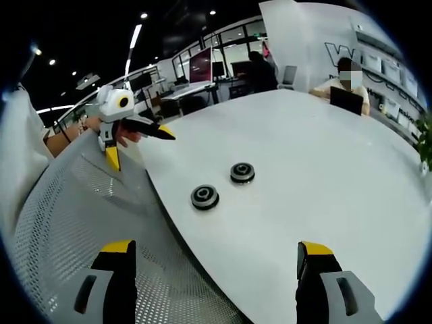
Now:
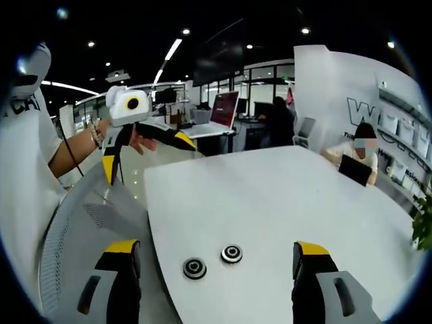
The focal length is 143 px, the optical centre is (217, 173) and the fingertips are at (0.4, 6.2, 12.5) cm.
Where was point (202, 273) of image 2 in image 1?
[213, 200]
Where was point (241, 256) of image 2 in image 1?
[254, 174]
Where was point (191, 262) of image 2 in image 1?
[199, 189]
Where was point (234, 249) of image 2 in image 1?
[244, 166]
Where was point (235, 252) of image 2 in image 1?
[246, 168]
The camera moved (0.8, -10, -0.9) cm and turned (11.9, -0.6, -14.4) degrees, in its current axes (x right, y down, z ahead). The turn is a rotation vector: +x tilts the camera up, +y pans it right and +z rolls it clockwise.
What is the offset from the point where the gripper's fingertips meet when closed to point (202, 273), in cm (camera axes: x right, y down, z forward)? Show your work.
Match in image 1: (213, 200)
Lens distortion: too large to triangulate
Depth by eye ≈ 20.8 cm
Right of the camera ≈ -2.6 cm
Down from the camera ≈ 17.8 cm
Offset = (right, down, depth) − fingertips = (-2.6, 17.8, 20.8) − (0.4, 6.2, 12.5) = (-3.0, 11.6, 8.3) cm
Between the fingers? no
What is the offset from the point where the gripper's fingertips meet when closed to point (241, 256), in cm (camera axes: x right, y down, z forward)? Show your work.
Match in image 1: (254, 174)
Lens distortion: too large to triangulate
Depth by eye ≈ 24.3 cm
Right of the camera ≈ 4.9 cm
Down from the camera ≈ 16.4 cm
Offset = (right, down, depth) − fingertips = (4.9, 16.4, 24.3) − (0.4, 6.2, 12.5) = (4.5, 10.2, 11.8) cm
Between the fingers? no
